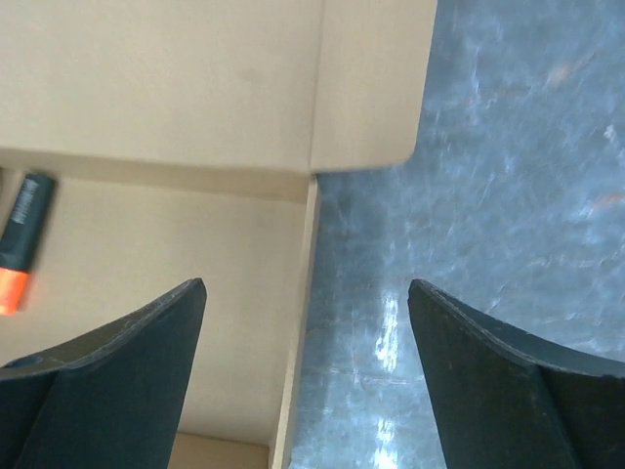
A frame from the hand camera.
1. Suppose a toy car drives from the marker near (26, 219) straight to the photo's left side. Does it have to cross the middle of the photo?
(1) yes
(2) no
2
2. Suppose the box near (186, 121) and a cup placed at the exact middle of the image trade positions. Which way does the box near (186, 121) travel, left or right?
(1) right
(2) left
1
